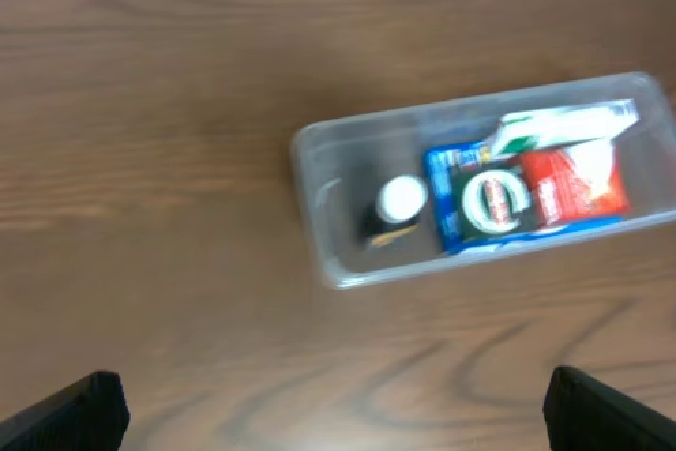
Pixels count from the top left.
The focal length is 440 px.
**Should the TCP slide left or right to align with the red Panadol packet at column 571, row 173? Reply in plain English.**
Aligning the TCP with the red Panadol packet at column 571, row 173 requires a shift to the right.

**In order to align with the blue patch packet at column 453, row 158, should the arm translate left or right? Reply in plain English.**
To grasp the blue patch packet at column 453, row 158, the jaws have to slide right.

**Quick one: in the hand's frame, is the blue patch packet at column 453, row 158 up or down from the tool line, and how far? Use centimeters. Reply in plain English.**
For the arm to point straight at the blue patch packet at column 453, row 158, its up/down shift in the end effector's frame is 4.9 centimeters down.

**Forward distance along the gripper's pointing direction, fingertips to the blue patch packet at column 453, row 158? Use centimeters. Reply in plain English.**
In the gripper's forward direction, the gap from the tips to the blue patch packet at column 453, row 158 measures 34.3 centimeters.

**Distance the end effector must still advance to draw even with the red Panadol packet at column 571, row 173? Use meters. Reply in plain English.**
Depth-wise, along the approach, the red Panadol packet at column 571, row 173 lies in front of the fingers by 0.303 meters.

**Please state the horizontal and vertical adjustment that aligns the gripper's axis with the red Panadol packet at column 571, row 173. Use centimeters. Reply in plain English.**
The sideways and vertical offset from the gripper's axis to the red Panadol packet at column 571, row 173 is 21.7 centimeters to the right and 5.0 centimeters down.

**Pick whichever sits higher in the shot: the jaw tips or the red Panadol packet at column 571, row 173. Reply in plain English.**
In the shot, the red Panadol packet at column 571, row 173 appears higher than the jaw tips.

